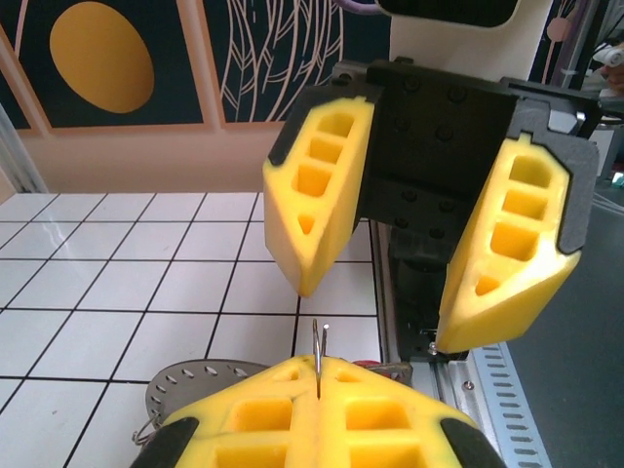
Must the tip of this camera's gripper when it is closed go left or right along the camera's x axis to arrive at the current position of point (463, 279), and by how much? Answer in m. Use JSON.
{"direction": "right", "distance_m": 0.036}

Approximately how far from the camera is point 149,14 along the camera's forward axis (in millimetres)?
611

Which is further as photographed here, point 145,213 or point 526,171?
point 145,213

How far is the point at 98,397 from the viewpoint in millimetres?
407

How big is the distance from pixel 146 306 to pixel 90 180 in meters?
0.443

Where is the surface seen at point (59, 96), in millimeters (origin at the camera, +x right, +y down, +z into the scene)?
(-463, -259, 706)

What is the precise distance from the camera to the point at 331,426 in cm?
6.2

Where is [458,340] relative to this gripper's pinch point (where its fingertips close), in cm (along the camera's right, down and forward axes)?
(3.5, -0.9, 0.0)

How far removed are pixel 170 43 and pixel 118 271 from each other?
0.383 meters

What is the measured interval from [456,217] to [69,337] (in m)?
0.493

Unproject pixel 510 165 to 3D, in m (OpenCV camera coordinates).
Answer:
(0.057, -0.020, 0.110)

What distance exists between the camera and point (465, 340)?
0.315 ft

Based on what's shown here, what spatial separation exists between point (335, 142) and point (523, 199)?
0.056 meters

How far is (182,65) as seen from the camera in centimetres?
65.7

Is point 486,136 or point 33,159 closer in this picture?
point 486,136

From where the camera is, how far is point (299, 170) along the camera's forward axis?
11.6cm

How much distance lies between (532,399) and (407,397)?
393 mm

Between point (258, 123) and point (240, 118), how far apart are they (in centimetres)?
3.5

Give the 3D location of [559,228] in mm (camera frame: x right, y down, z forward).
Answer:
(65, -2, 100)

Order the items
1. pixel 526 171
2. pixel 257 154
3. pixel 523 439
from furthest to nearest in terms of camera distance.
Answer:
pixel 257 154 → pixel 523 439 → pixel 526 171

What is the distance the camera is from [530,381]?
39.5 centimetres

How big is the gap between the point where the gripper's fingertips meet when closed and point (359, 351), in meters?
0.358

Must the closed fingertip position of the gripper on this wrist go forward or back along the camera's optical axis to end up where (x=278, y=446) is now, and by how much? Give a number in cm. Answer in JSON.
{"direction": "back", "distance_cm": 3.5}

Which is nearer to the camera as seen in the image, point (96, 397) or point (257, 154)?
point (96, 397)

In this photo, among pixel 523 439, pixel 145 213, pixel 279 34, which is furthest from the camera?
pixel 145 213

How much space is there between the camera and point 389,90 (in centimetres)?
14.0

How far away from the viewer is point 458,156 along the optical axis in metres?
0.145
